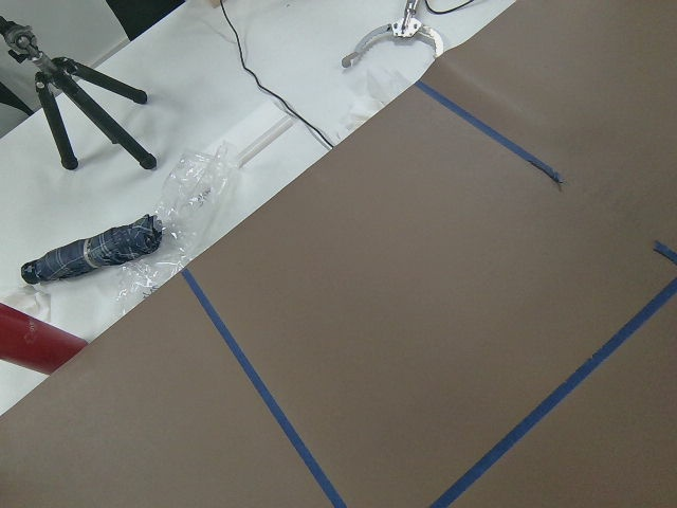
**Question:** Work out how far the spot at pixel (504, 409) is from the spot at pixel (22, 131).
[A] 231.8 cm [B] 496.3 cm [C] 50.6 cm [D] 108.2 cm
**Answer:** [D]

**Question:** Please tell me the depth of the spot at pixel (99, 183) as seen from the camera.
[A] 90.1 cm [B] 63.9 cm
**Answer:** [A]

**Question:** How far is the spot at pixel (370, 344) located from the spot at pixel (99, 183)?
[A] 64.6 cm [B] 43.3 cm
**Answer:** [A]

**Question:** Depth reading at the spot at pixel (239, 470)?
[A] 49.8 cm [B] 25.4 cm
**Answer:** [A]

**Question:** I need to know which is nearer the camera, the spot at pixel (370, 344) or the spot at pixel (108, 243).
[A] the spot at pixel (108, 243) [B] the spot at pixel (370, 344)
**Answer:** [B]

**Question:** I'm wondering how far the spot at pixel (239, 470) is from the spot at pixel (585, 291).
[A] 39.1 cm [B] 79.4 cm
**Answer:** [A]

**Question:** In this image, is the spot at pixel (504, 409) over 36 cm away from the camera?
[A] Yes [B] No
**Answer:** [A]

